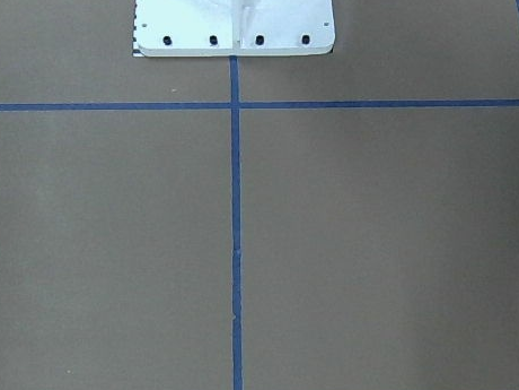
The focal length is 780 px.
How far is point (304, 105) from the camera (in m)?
1.00
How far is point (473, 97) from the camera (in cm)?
101.8
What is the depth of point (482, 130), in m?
1.00
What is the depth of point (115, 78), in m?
1.01
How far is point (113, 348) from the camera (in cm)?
84.9
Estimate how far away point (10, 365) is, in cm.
84.3
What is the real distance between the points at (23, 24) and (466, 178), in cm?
61.3
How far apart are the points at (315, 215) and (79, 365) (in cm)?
32.4
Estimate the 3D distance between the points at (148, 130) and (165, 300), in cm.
23.4
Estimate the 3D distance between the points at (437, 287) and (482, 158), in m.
0.19
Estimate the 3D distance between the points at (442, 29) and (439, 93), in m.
0.11
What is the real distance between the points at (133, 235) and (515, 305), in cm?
45.1
